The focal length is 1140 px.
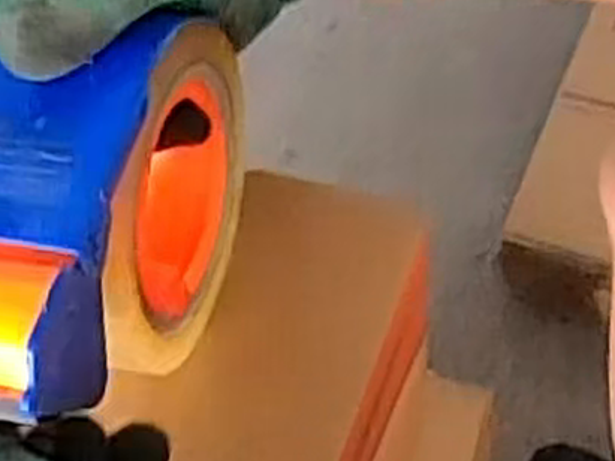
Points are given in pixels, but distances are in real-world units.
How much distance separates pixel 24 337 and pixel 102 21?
9.4 centimetres

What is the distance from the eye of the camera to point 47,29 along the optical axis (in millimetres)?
294

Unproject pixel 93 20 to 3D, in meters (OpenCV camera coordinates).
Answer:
(-0.057, -0.056, 0.304)

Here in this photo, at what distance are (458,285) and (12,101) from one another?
664 millimetres

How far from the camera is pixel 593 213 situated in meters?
0.897

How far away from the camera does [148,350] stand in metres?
0.346

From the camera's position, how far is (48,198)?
0.934 ft

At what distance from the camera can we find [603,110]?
973 millimetres

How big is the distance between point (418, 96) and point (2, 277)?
908 mm

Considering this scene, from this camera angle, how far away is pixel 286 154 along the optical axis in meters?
1.140

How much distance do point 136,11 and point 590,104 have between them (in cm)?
72.7

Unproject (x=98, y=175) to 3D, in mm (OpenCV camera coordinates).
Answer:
(-54, -14, 293)

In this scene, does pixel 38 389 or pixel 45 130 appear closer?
pixel 38 389

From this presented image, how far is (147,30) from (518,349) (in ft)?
2.112

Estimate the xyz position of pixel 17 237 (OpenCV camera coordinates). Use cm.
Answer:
(-7.1, 0.2, 27.9)

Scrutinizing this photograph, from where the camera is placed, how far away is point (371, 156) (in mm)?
1158

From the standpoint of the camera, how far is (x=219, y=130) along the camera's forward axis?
14.72 inches

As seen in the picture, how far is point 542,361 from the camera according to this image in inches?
35.76

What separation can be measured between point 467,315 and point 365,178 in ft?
0.917
